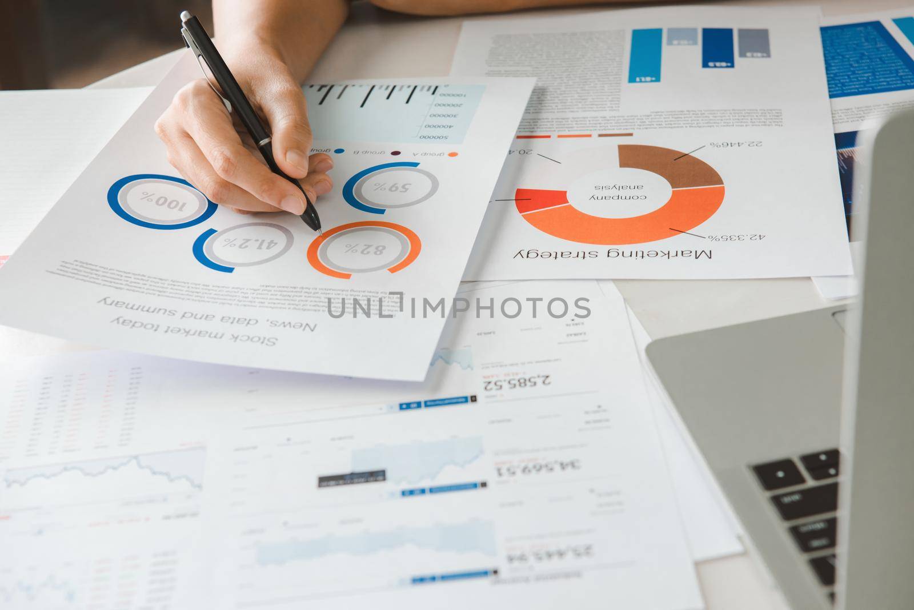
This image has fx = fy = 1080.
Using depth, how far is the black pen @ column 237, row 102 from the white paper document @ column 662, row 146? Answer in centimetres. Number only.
23.4
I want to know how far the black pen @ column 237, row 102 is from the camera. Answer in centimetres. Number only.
58.1
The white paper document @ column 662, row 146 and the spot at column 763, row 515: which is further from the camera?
white paper document @ column 662, row 146
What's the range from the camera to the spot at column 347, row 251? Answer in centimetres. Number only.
54.1
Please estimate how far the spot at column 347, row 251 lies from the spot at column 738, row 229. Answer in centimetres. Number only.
19.6
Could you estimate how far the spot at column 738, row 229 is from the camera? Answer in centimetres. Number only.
54.1
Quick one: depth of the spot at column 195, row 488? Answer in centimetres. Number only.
44.9
